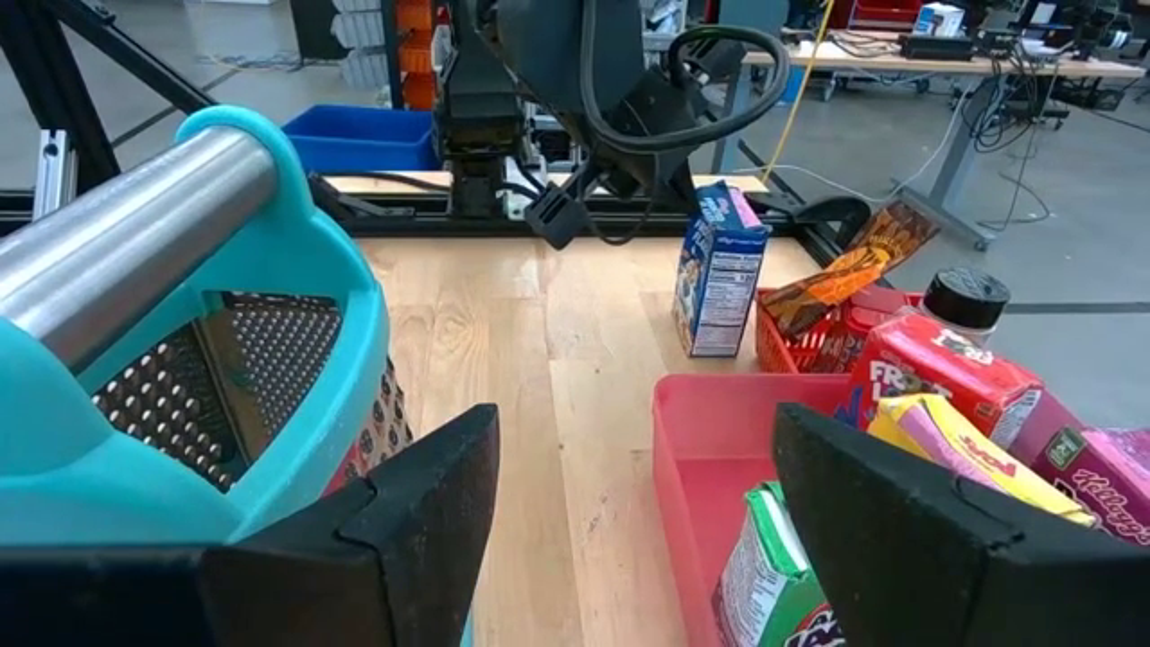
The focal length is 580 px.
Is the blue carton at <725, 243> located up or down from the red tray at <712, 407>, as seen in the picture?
up
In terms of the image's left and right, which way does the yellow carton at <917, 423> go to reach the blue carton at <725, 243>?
left
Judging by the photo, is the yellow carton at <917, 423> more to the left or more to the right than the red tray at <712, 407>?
right
